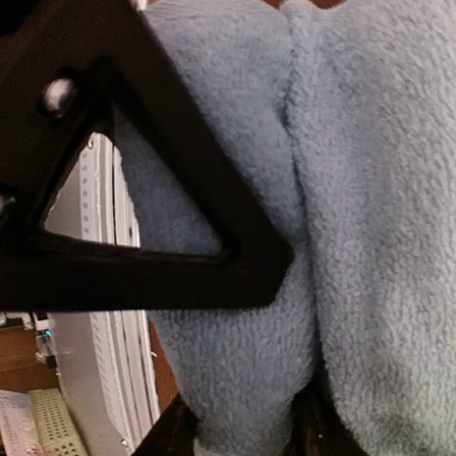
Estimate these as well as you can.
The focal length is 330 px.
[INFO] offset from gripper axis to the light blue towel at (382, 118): right 2.7 cm / up 8.2 cm
